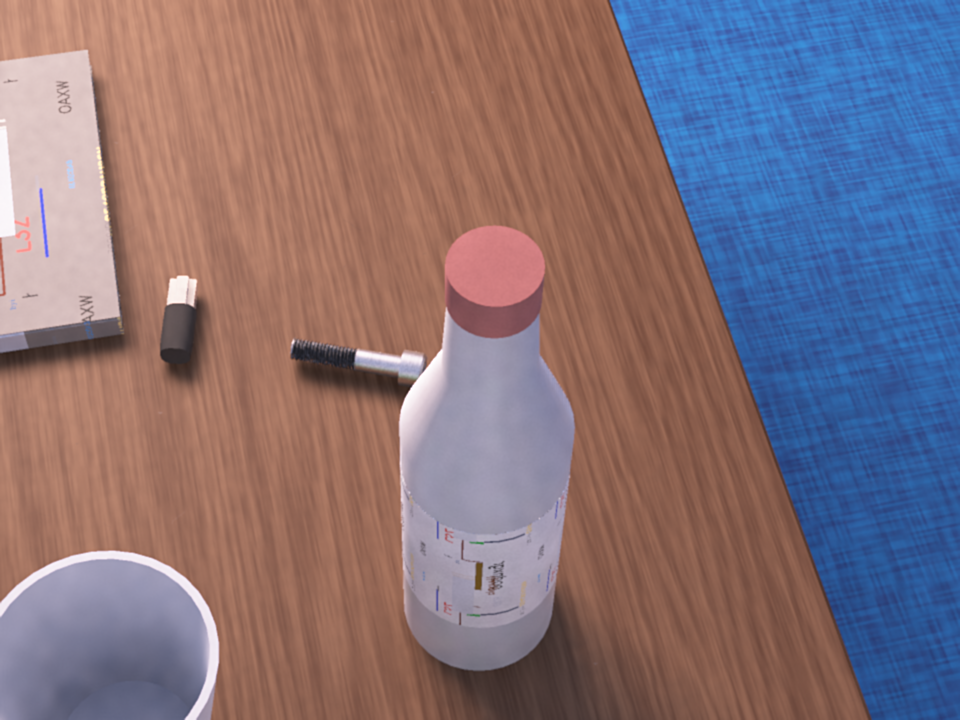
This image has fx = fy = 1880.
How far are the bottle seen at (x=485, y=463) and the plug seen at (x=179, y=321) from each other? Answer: about 24 centimeters
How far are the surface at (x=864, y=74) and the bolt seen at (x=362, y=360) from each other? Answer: about 137 centimeters
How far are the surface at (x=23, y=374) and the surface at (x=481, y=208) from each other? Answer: about 22 centimeters
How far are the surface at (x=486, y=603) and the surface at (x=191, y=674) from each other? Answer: about 11 centimeters
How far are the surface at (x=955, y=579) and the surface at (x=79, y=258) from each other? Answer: about 110 centimeters
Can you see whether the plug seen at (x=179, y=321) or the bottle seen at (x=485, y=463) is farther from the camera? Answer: the plug
